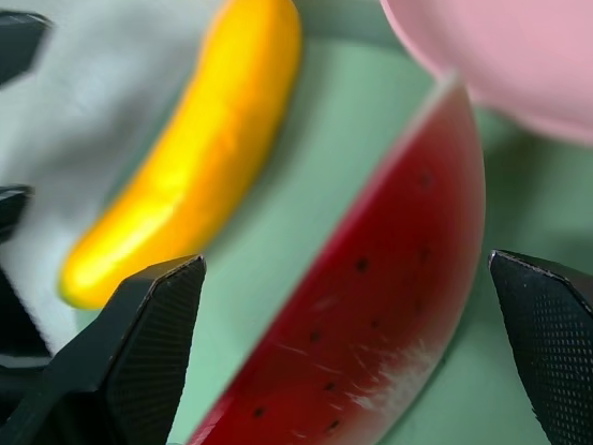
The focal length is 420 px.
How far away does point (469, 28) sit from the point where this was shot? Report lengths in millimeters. 147 millimeters, roughly.
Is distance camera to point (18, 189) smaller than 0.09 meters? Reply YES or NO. NO
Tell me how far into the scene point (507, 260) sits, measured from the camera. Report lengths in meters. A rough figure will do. Approximately 0.09 meters.
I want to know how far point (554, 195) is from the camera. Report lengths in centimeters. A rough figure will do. The depth is 12 centimeters.
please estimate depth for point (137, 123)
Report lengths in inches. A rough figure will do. The camera is 9 inches from point (137, 123).
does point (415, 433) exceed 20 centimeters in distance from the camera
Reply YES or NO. NO
